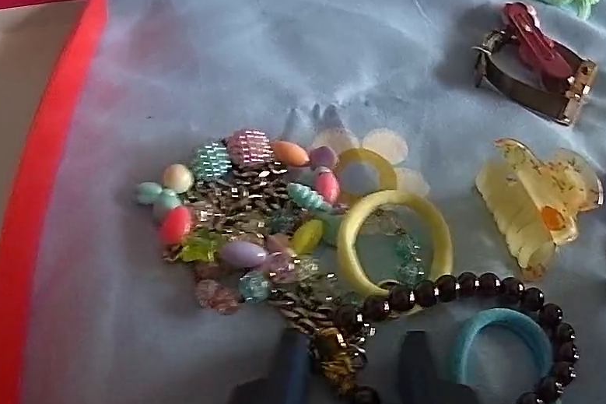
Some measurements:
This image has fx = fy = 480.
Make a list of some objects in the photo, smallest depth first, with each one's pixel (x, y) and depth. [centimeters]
1. yellow hair claw clip: [535, 203]; 13.8 cm
2. yellow ring bangle: [442, 262]; 14.3 cm
3. yellow ring bangle: [387, 178]; 16.8 cm

